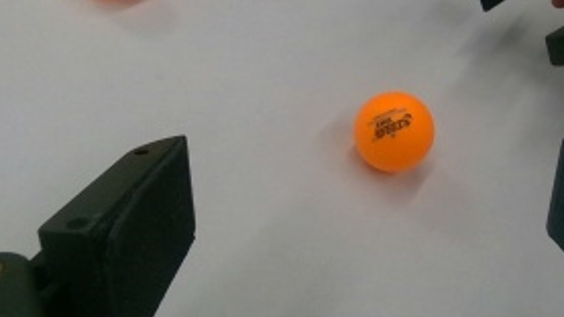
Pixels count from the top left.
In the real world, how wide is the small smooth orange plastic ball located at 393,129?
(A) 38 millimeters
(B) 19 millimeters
A
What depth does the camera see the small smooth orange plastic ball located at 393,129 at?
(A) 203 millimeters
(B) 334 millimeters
A
